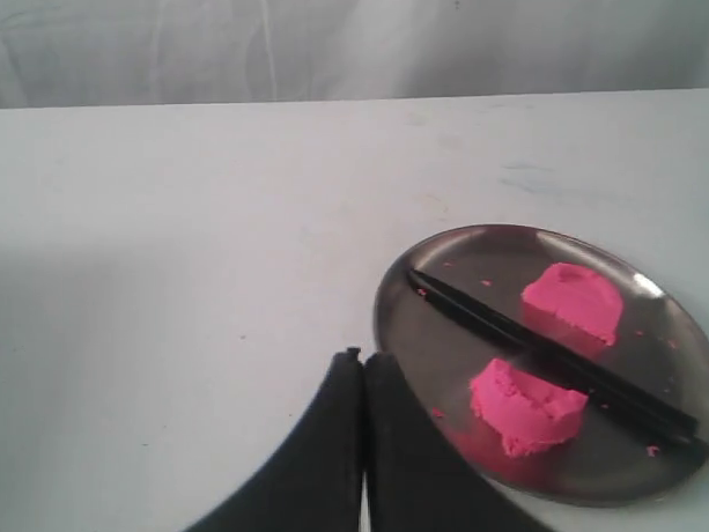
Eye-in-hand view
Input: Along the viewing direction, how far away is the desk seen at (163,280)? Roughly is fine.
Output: Close to 47 centimetres.
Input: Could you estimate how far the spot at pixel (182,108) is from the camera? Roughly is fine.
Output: Approximately 70 centimetres.
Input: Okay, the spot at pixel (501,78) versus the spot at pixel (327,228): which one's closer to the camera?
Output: That's the spot at pixel (327,228).
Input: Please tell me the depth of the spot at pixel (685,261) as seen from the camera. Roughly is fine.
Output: The depth is 54 centimetres.
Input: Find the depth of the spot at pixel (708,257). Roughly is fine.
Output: Its depth is about 55 centimetres.
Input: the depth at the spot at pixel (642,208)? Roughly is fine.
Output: Estimated at 60 centimetres.
